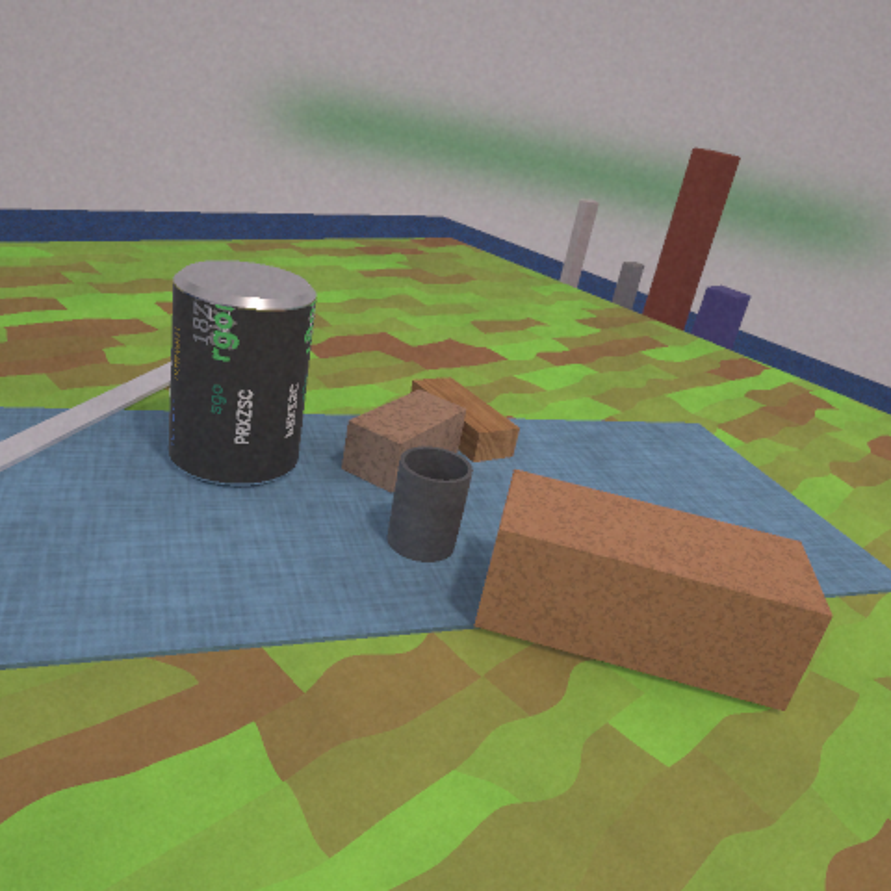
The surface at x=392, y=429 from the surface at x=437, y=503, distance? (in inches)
3.3

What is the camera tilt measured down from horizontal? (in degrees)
26

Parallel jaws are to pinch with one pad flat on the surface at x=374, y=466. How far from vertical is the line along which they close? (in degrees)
90

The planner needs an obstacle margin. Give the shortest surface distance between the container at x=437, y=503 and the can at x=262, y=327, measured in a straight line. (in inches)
2.8

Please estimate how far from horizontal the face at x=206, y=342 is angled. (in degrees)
90

